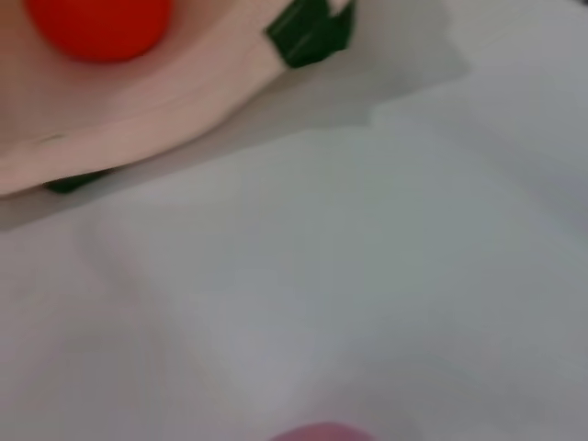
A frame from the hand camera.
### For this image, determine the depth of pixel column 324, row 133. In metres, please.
The depth is 0.310 m.

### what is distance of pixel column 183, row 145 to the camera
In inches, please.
Its depth is about 12.4 in.

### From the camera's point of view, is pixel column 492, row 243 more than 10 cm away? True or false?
true

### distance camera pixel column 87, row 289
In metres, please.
That's 0.283 m.

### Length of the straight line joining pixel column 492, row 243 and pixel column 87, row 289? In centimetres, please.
Around 20.3 cm, point to point.

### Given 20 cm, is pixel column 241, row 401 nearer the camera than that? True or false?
false

